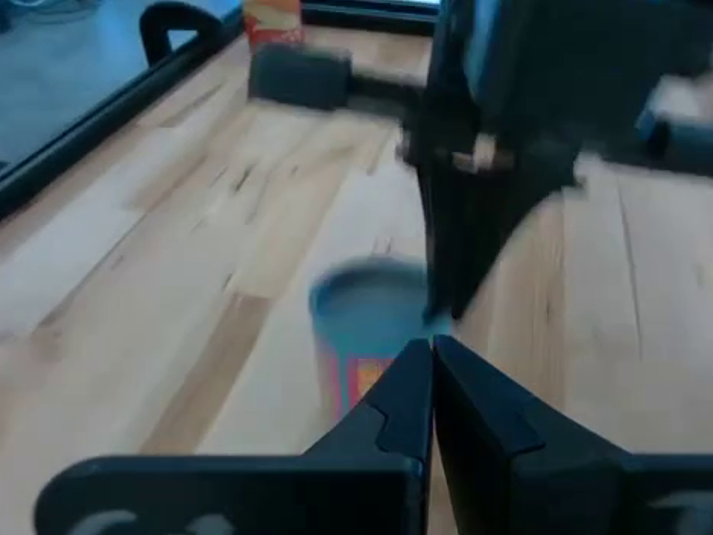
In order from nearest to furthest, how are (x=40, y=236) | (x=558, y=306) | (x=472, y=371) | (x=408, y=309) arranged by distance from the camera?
(x=472, y=371)
(x=408, y=309)
(x=558, y=306)
(x=40, y=236)

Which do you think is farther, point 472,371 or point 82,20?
point 82,20

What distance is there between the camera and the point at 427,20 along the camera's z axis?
62.1cm

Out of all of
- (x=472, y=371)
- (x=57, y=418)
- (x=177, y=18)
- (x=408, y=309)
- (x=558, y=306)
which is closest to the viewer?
(x=472, y=371)

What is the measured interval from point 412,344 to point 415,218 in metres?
0.275

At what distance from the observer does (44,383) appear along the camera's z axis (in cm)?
27.1

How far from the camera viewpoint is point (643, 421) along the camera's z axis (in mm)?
245

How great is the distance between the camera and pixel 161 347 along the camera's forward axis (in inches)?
11.30

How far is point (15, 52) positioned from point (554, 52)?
334.5 centimetres

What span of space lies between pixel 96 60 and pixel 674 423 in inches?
119.44

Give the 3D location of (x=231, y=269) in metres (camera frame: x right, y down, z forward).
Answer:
(-0.082, 0.002, 0.331)

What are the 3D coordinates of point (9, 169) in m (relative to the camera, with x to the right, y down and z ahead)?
(-0.265, -0.075, 0.390)

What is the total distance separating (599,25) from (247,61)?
52.2 centimetres

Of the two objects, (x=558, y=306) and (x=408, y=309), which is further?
(x=558, y=306)

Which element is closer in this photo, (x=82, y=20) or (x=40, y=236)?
(x=40, y=236)

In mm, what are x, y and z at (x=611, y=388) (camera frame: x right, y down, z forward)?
(139, 66, 259)

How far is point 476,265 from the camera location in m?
0.196

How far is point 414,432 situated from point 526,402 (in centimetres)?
1.9

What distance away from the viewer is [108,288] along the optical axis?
1.056ft

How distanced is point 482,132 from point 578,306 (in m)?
0.176

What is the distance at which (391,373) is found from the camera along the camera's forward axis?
8.5 centimetres

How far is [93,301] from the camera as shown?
1.029 ft

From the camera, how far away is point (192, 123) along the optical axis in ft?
1.546
